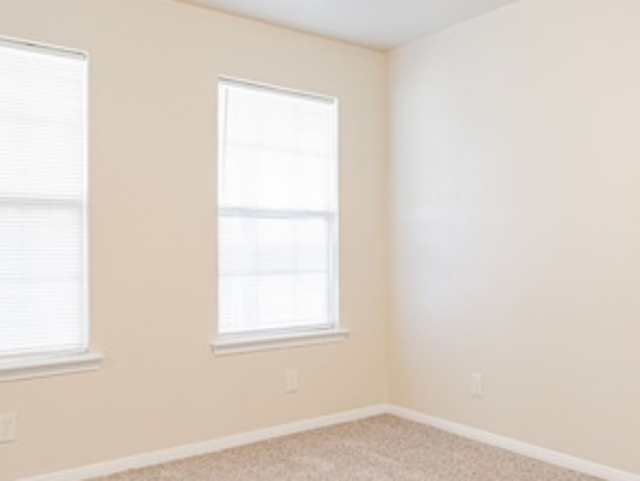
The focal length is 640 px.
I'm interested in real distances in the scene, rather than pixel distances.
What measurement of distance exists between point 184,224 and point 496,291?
1759 mm

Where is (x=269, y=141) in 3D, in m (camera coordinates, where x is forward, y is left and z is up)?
(3.95, 0.27, 0.60)

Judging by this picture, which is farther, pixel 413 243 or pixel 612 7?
pixel 413 243

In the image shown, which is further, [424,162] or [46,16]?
[424,162]

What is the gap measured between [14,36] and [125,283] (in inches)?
49.1

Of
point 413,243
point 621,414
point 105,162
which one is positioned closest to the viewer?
point 621,414

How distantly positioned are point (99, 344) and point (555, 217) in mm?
2387

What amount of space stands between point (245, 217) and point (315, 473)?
151cm

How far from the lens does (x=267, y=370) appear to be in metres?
3.86

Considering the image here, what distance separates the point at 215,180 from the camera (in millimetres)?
3718

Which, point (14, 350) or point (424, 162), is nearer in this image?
point (14, 350)

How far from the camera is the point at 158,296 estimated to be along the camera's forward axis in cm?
355

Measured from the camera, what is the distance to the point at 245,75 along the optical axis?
150 inches

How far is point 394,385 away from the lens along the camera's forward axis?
14.0 feet

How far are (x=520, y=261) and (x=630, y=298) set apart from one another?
0.68 m

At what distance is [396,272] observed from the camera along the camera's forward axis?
4.24 meters

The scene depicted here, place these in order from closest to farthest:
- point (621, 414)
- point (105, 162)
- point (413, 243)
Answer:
point (621, 414), point (105, 162), point (413, 243)

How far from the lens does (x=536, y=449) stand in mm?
3235

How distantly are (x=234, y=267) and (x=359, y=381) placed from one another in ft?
3.74

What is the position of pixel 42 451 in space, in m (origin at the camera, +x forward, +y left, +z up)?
(3.24, 1.27, -0.99)

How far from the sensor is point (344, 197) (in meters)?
4.17

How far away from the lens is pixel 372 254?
428cm

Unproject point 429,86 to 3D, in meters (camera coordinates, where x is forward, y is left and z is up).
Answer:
(3.96, -0.70, 0.97)
